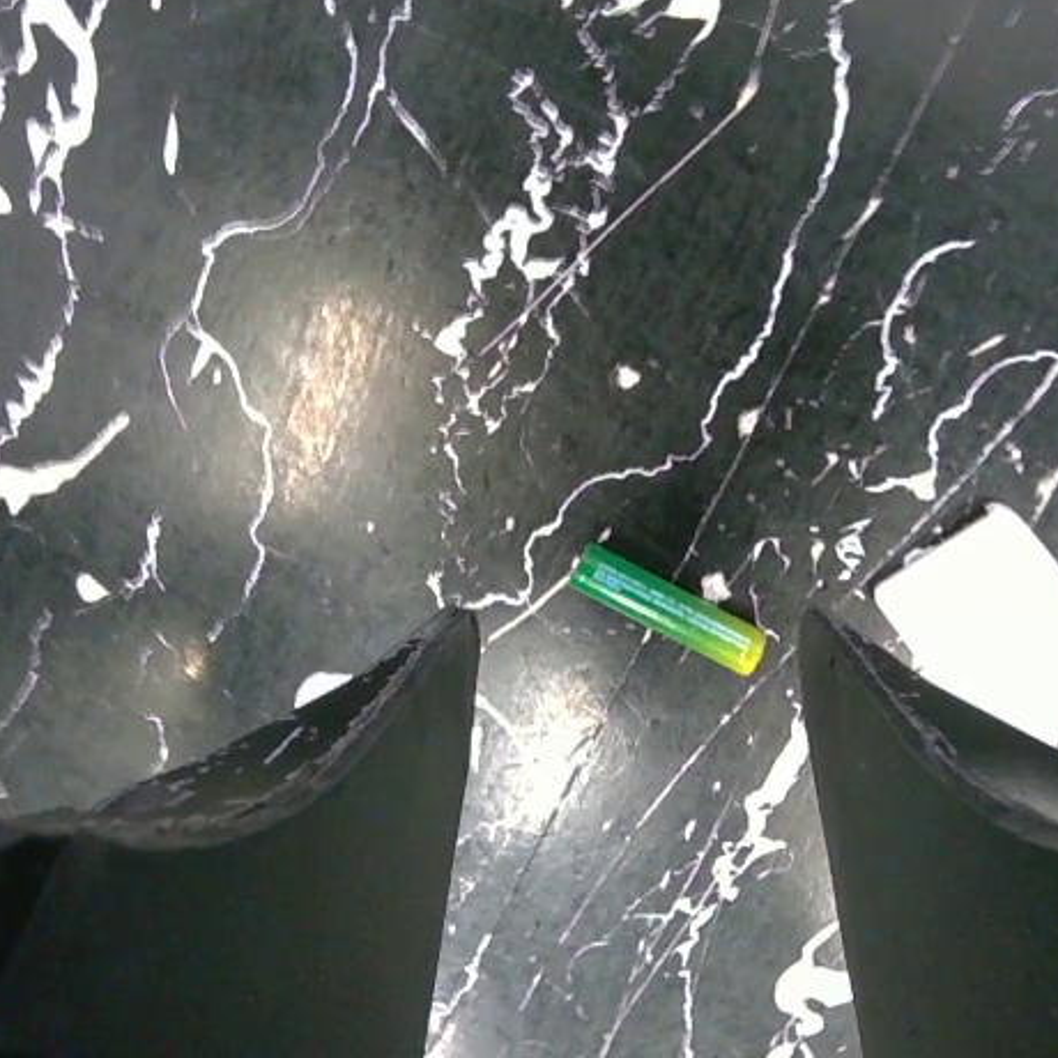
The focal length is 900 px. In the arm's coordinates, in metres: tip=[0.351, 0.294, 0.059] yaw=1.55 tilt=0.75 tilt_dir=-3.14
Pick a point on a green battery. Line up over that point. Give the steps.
Green battery: pixel (606, 576)
Spot straight below the gripper: (648, 587)
Gap right in the picture ≈ -0.009 m
Gap up in the picture ≈ 0.003 m
Picture right, in the arm's axes = (cos(yaw), sin(yaw)) = (cos(1.55), sin(1.55)) = (0.021, 1.000)
Picture up, in the arm's axes = (-sin(yaw), cos(yaw)) = (-1.000, 0.021)
Move = gap right × picture right + gap up × picture up = -0.009 × (0.021, 1.000) + 0.003 × (-1.000, 0.021) = (-0.003, -0.009) m
Goal = tip + move = (0.351, 0.294) + (-0.003, -0.009) = (0.348, 0.285) m
Length of the move = √((-0.003)² + (-0.009)²) = 0.009 m
Lined up before the move (within 0.02 m)? 0.009 < 0.02, so yes
